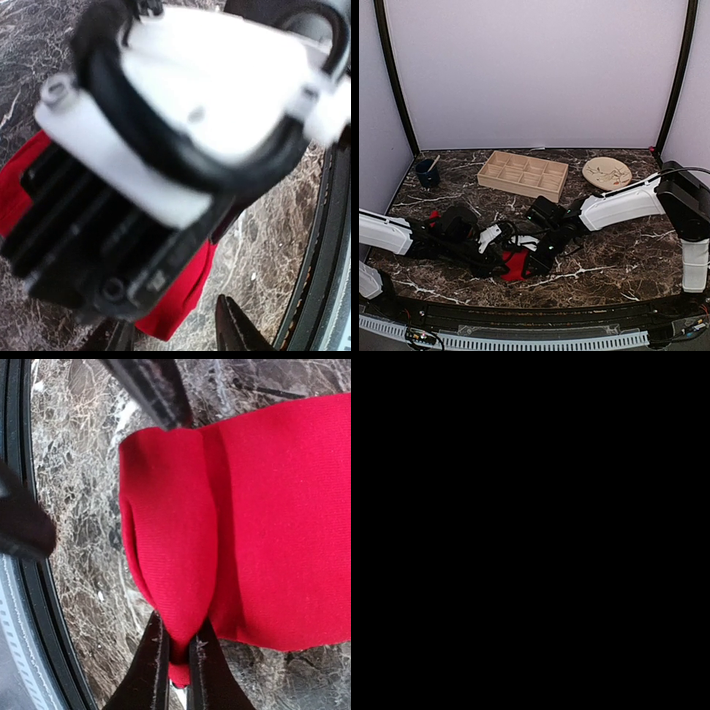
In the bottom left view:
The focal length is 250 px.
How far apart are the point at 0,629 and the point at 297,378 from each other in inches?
12.08

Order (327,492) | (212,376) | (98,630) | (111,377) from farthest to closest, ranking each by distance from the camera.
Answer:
(98,630), (111,377), (212,376), (327,492)

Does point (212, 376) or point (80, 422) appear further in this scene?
point (80, 422)

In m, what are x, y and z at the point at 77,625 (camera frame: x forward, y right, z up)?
(0.138, -0.060, -0.056)

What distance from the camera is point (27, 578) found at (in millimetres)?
162

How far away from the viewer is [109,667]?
129 millimetres

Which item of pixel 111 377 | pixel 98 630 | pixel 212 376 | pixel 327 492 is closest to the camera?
pixel 327 492

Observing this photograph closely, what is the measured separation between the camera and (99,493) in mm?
115

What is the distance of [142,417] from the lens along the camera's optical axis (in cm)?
9.8

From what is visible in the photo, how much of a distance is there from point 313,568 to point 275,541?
0.56 inches

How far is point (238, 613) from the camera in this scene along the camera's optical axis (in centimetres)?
8.2

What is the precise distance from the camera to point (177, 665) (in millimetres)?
74

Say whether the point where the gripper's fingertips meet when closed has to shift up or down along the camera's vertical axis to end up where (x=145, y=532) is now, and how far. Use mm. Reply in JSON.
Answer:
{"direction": "up", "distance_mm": 31}

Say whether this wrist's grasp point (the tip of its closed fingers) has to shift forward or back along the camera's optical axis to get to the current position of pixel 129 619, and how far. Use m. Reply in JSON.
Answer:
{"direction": "forward", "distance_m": 0.035}

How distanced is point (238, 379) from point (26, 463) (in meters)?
0.14

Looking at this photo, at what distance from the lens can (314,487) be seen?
0.206 ft

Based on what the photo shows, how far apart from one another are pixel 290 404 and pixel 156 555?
0.06m

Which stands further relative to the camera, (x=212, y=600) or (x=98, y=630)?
(x=98, y=630)

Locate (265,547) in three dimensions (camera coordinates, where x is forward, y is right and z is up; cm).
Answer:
(7.4, 2.8, -0.4)

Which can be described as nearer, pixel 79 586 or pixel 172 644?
pixel 172 644

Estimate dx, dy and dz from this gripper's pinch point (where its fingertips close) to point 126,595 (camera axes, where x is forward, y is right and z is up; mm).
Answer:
(34, -25, 1)

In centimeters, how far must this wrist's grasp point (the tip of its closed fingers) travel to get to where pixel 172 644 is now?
1.1

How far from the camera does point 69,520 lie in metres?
0.13

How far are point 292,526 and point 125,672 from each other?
115 millimetres

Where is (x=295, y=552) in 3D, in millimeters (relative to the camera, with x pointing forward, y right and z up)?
(69, 35, -5)

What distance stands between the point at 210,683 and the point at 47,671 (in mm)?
189

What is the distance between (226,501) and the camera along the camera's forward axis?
0.261 feet
